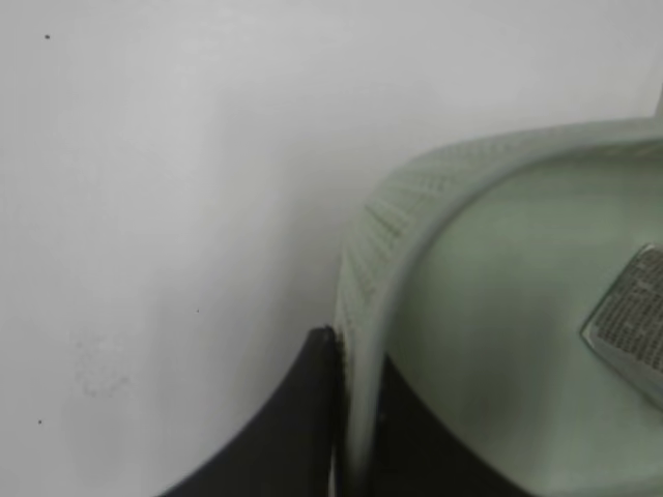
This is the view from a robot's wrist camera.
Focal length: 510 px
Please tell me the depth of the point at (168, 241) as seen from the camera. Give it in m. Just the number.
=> 0.184
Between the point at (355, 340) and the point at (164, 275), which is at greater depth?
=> point at (164, 275)
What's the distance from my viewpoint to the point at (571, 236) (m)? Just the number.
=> 0.179
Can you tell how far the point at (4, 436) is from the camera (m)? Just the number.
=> 0.190
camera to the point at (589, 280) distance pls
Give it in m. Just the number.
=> 0.183
